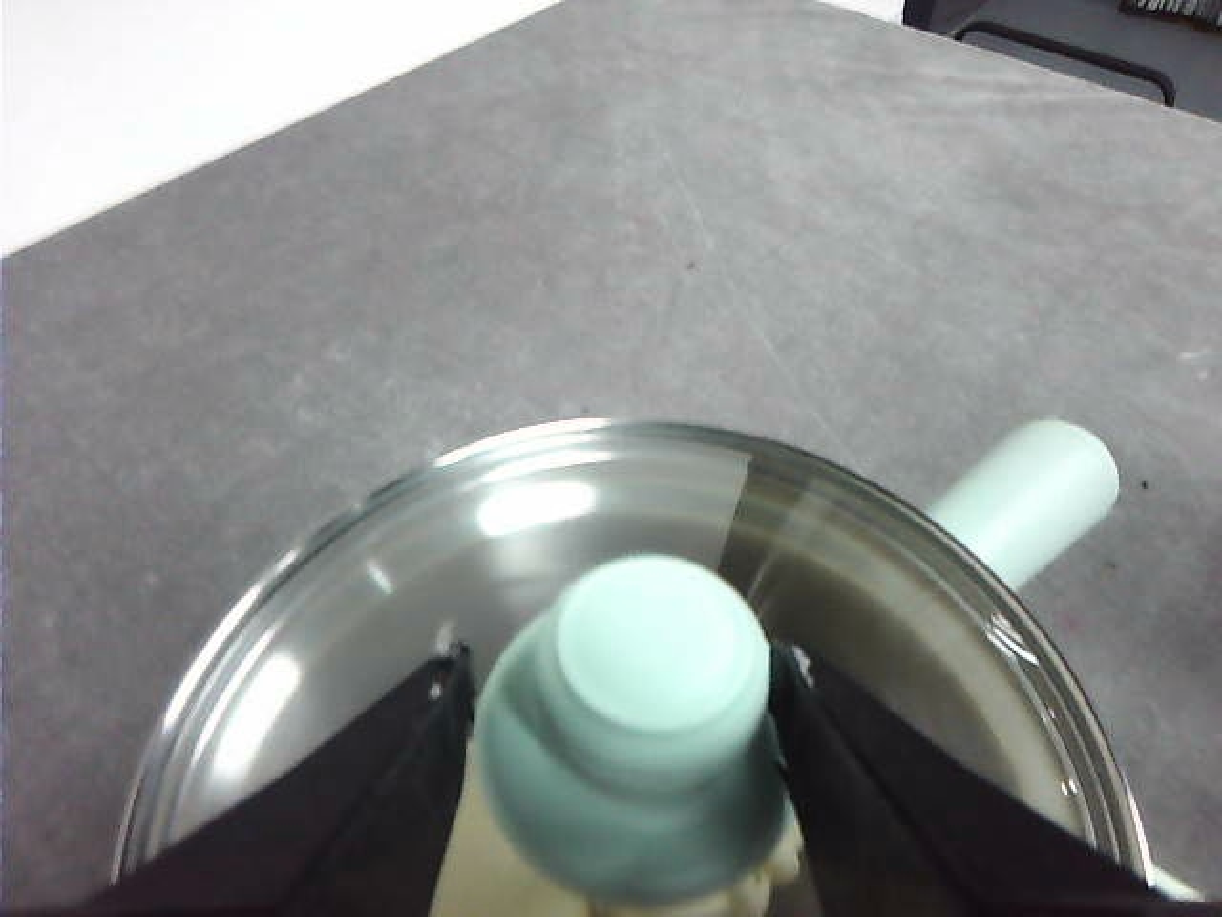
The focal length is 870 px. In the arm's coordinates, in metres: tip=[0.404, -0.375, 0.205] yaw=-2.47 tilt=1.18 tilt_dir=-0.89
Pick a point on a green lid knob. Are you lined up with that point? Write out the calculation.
Green lid knob: pixel (638, 690)
Where the gripper would land, going straight down: (625, 634)
Offset right in the image ≈ 0.002 m
Offset up in the image ≈ -0.021 m
Image right, in the arm's axes = (cos(yaw), sin(yaw)) = (cos(-2.47), sin(-2.47)) = (-0.783, -0.622)
Image up, in the arm's axes = (-sin(yaw), cos(yaw)) = (0.622, -0.783)
Move = offset right × image right + offset up × image up = 0.002 × (-0.783, -0.622) + (-0.021) × (0.622, -0.783) = (-0.015, 0.015) m
New position = tip + move = (0.404, -0.375) + (-0.015, 0.015) = (0.389, -0.360) m
Length of the move = √((-0.015)² + 0.015²) = 0.021 m
Lined up (within 0.02 m)? 0.021 ≥ 0.02, so no
